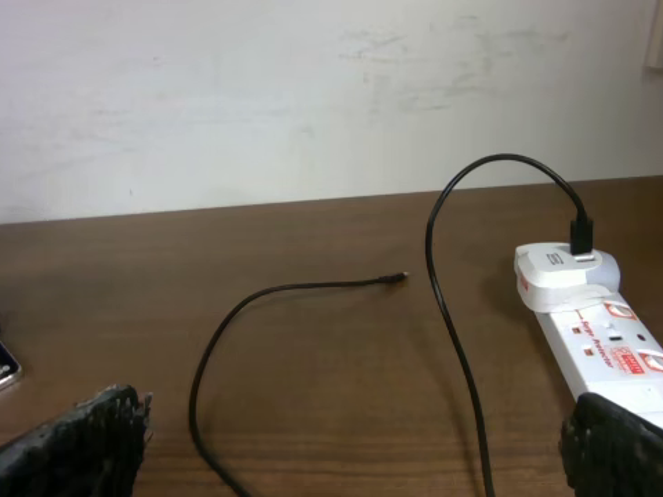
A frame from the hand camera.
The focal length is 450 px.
what is distance of point x=155, y=187 to the camera
[cm] Roughly is fine. Tell me briefly.
In this image, the depth of point x=155, y=187 is roughly 65 centimeters.

Does point x=652, y=287 sit beyond the 20 centimeters mark from the camera?
Yes.

What distance separates point x=550, y=308 from point x=155, y=187? [cm] Roughly is fine. Tell me briefly.
The straight-line distance between point x=550, y=308 and point x=155, y=187 is 54 centimeters.

depth of point x=515, y=434
[cm] Roughly is fine. Tell me briefly.
Relative to the camera, point x=515, y=434 sits at a depth of 27 centimeters.

